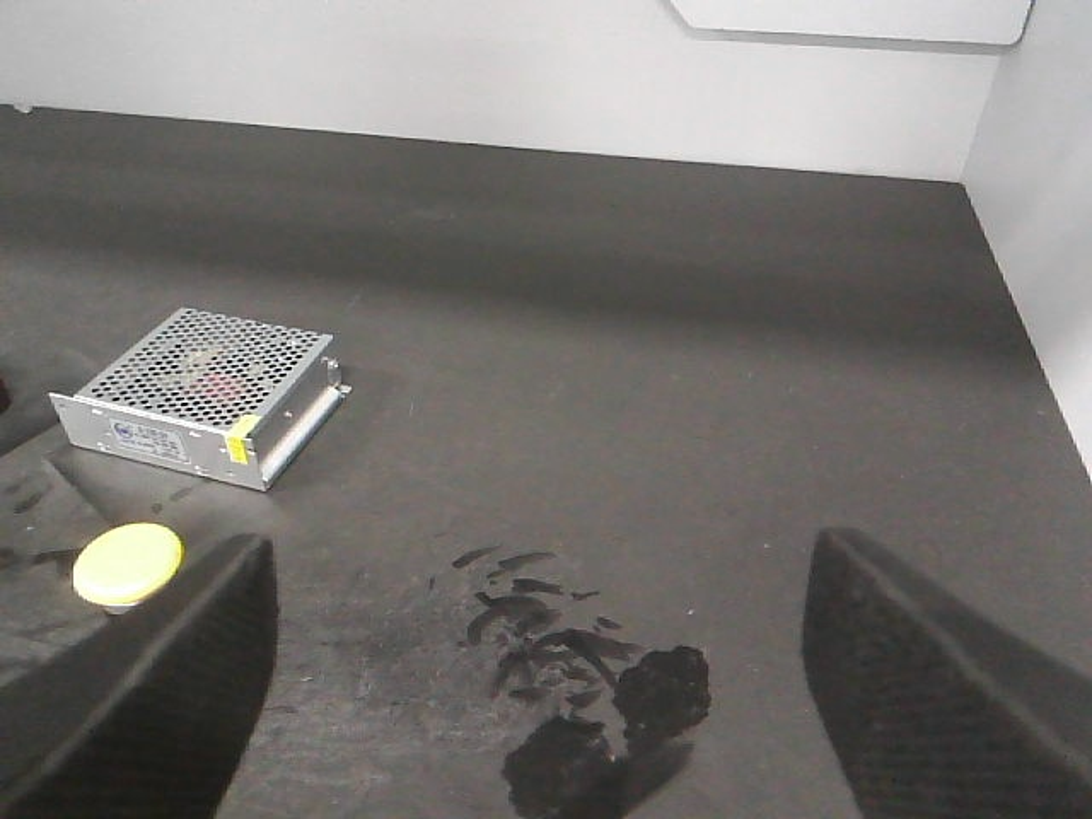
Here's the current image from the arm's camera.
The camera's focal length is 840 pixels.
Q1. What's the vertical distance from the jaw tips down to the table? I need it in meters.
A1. 0.231 m.

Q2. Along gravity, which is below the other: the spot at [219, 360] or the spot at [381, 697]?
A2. The spot at [381, 697].

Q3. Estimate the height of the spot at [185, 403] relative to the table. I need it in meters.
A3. 0.039 m.

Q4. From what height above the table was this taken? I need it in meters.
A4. 0.328 m.

